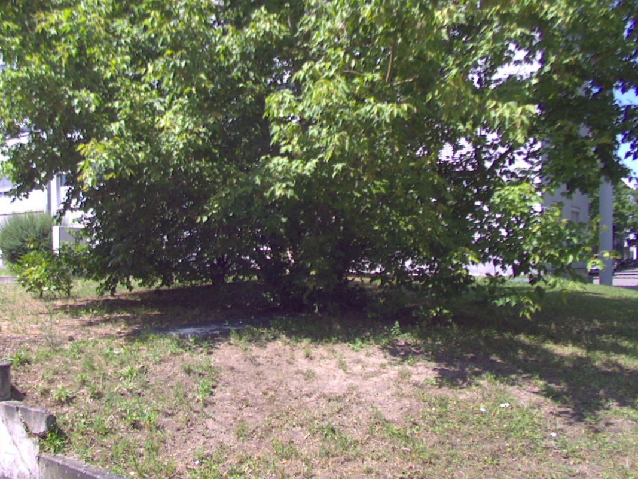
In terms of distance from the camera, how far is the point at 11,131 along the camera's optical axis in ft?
21.6

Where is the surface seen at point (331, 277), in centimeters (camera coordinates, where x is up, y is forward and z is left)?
(-38, 627, -11)

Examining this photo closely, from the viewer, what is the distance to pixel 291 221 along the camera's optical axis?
5849 mm

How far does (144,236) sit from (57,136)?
180 centimetres

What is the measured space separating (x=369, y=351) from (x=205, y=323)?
2.06 metres

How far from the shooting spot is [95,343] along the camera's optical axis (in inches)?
192

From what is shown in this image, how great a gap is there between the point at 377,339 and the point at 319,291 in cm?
172

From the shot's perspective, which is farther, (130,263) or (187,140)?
(130,263)

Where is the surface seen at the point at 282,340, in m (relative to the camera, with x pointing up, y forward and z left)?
(-0.86, 5.22, 0.33)

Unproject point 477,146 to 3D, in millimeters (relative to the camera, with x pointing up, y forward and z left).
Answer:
(984, 7010, -1696)

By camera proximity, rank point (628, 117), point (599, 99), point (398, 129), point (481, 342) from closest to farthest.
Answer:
point (398, 129) < point (481, 342) < point (628, 117) < point (599, 99)

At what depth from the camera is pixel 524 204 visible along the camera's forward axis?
623 centimetres

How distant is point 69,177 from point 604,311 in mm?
7186

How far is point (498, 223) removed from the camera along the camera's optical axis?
6388mm

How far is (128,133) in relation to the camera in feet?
18.6

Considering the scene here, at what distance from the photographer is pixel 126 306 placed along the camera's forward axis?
308 inches

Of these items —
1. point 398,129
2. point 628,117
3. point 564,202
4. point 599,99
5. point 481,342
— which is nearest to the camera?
point 398,129

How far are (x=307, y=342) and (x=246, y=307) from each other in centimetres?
268

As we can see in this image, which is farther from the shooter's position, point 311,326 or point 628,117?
point 628,117

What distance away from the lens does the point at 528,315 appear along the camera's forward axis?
713cm

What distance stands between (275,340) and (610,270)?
9.32 feet

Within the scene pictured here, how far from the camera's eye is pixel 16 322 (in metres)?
6.13
